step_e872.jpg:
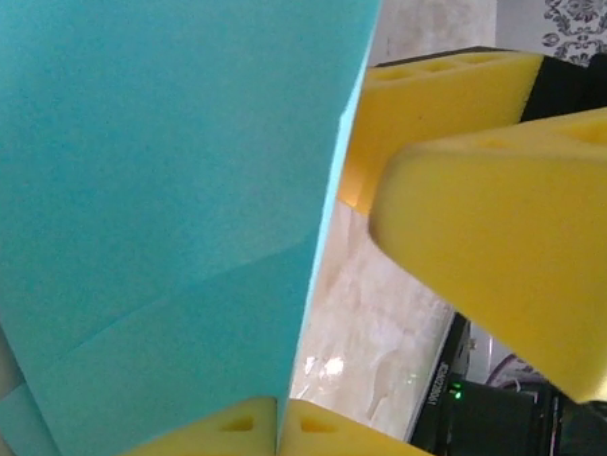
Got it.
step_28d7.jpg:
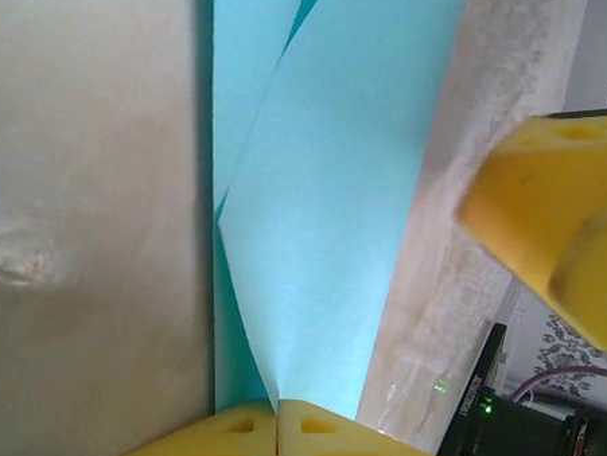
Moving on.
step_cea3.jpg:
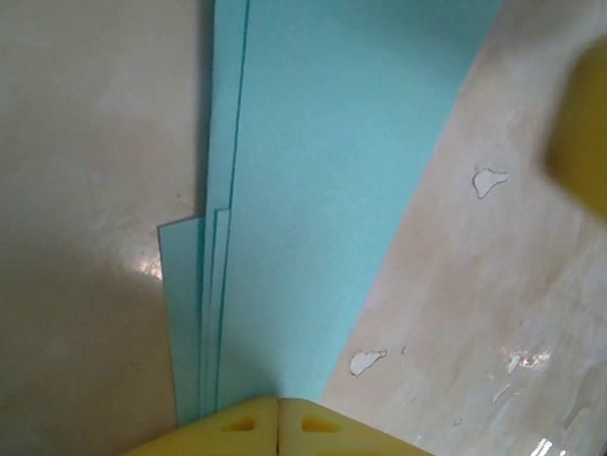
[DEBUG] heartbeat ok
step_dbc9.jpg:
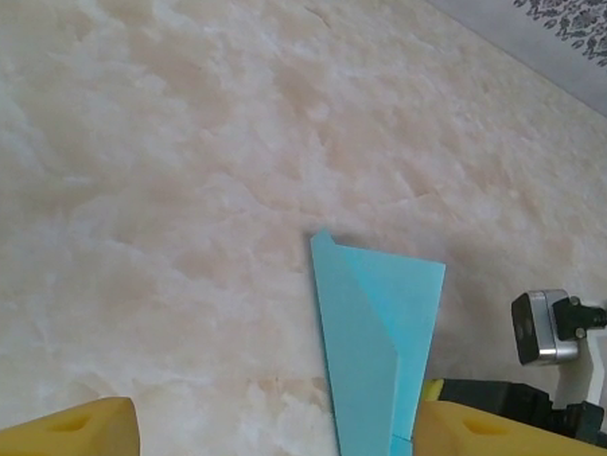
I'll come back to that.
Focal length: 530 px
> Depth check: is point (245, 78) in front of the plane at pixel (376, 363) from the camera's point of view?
no
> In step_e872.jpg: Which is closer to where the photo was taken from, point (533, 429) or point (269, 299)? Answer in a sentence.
The closer one is point (269, 299).
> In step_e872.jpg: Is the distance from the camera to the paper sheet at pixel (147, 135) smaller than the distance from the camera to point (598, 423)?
yes
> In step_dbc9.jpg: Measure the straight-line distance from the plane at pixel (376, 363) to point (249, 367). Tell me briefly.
About 69 millimeters, straight-line.
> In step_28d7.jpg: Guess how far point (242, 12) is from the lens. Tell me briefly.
Maybe 68 millimeters.
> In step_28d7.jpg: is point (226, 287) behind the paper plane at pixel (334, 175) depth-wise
no
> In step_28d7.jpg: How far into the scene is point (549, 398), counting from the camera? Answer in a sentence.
The depth is 693 millimeters.
